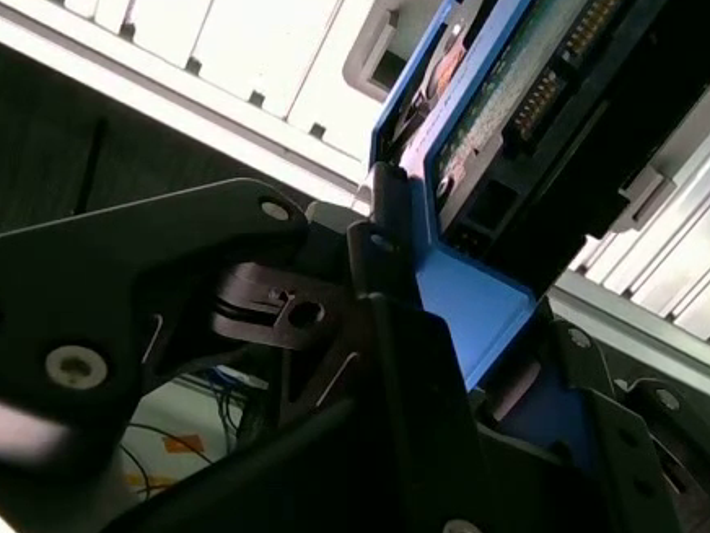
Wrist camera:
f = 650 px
What is the distance between the camera and the spot at column 92, row 440 (meters)? Tell me briefly.
Around 0.068 m.
How long would a straight line from the spot at column 482, row 276 to the spot at column 375, row 113 be (meters)? Tell me briefly.
That's roughly 0.277 m.
Which object has the greater depth, the spot at column 300, row 422 or the spot at column 375, row 113? Tell me briefly.
That would be the spot at column 375, row 113.
Can you tell how far the spot at column 316, row 61 is from the camera (meters)? Tell me briefly.
0.376 m.
Which is at a greater distance from the camera, the spot at column 484, row 242 or the spot at column 205, row 70? Tell me briefly.
The spot at column 205, row 70 is more distant.
camera to the spot at column 482, row 276 distance pls
Report lengths in meters. Tell me briefly.
It's roughly 0.127 m from the lens.
